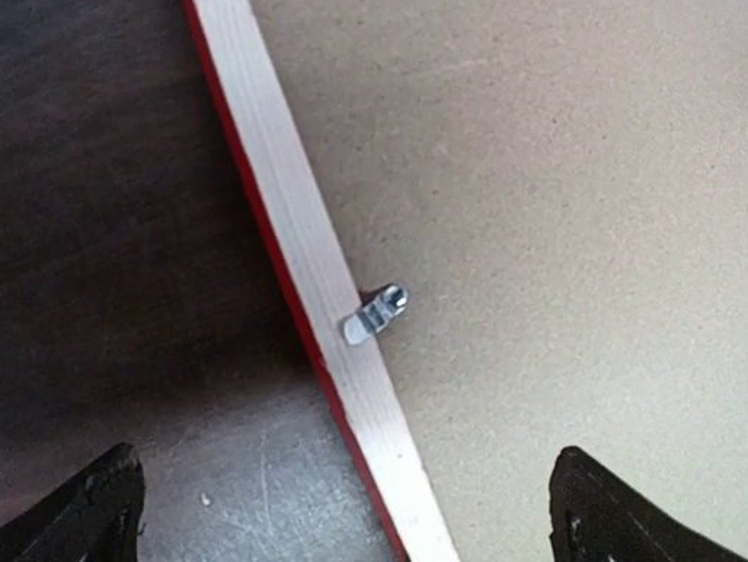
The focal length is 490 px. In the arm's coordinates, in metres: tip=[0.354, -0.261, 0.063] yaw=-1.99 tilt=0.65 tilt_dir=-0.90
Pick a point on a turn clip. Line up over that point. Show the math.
Turn clip: at (374, 313)
Where the gripper would land: (290, 421)
Offset right in the picture ~ 0.021 m
Offset up in the picture ~ 0.034 m
Picture right, in the arm's axes = (cos(yaw), sin(yaw)) = (cos(-1.99), sin(-1.99)) = (-0.407, -0.913)
Picture up, in the arm's axes = (-sin(yaw), cos(yaw)) = (0.913, -0.407)
Move = offset right * picture right + offset up * picture up = 0.021 * (-0.407, -0.913) + 0.034 * (0.913, -0.407) = (0.022, -0.033) m
Goal = tip + move = (0.354, -0.261) + (0.022, -0.033) = (0.376, -0.294) m
Length of the move = sqrt(0.022**2 + (-0.033)**2) = 0.040 m
Lined up before moving (within 0.02 m)? 0.040 >= 0.02, so no
